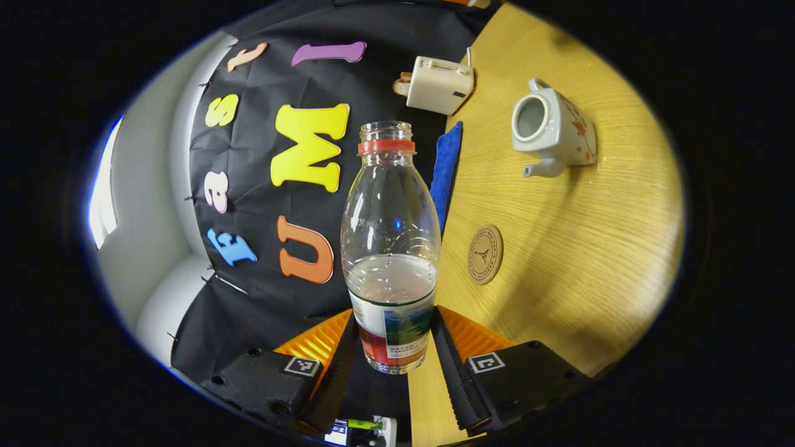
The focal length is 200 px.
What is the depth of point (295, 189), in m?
0.653
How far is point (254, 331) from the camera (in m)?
0.659
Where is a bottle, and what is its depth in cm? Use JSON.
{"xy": [390, 234], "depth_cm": 8.7}
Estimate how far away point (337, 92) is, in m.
0.510
